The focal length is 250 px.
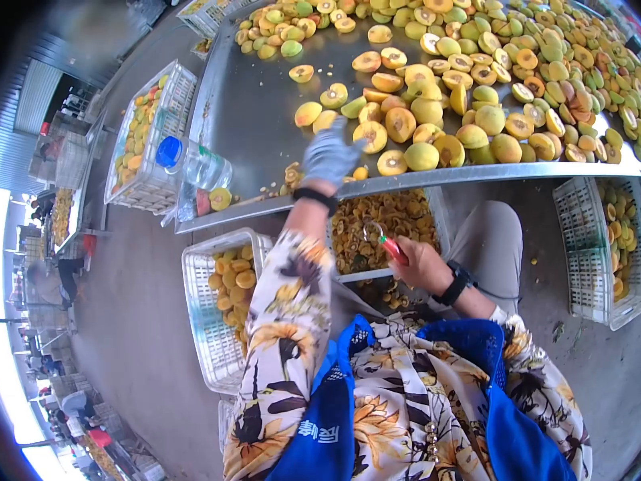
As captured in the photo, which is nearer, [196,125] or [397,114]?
[397,114]

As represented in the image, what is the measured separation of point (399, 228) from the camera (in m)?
0.660

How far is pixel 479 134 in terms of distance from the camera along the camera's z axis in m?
0.349

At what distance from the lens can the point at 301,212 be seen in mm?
325

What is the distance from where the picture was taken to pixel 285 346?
258 mm

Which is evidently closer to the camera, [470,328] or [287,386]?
[287,386]

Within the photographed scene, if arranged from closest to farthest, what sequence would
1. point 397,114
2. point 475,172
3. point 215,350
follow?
point 475,172
point 397,114
point 215,350

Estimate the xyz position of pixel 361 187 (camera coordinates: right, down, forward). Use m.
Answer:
(0.070, -0.093, 0.421)

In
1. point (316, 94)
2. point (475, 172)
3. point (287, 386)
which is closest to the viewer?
point (287, 386)

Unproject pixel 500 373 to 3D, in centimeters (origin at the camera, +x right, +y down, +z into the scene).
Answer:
(22.3, 16.6, 21.1)

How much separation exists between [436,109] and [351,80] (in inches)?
9.31

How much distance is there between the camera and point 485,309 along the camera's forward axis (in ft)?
0.945

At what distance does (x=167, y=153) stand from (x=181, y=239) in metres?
0.885

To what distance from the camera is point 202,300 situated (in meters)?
0.830

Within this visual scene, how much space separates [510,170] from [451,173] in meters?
0.119

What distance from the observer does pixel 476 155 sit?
0.388 meters

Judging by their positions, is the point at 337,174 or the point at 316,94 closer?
the point at 337,174

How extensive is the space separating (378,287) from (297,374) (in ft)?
2.030

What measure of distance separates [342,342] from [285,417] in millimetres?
123

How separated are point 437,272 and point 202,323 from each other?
0.800 m

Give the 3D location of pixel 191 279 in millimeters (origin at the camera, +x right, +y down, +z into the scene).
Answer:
(-473, 137, 803)

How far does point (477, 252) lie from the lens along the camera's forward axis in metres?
0.387

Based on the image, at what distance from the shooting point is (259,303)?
299mm
